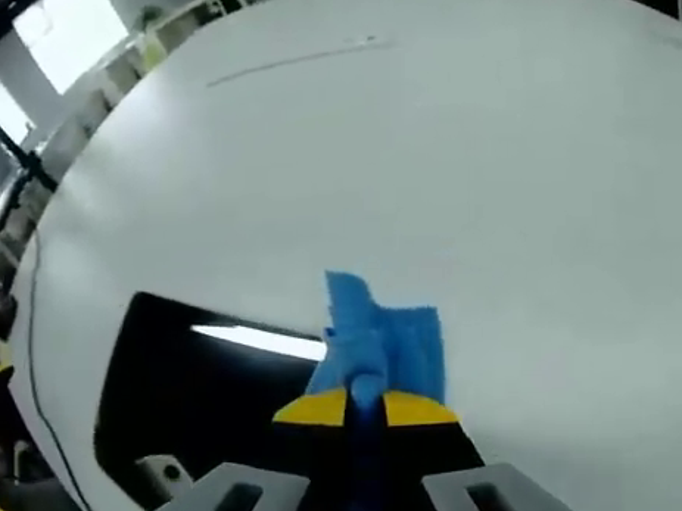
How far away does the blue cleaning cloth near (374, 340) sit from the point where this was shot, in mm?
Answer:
106
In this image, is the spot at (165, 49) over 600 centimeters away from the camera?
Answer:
no
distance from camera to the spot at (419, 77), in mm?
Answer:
260
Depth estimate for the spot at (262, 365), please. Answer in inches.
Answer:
6.3
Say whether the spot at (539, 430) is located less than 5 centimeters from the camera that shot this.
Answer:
no
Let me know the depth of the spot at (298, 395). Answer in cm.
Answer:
14.7
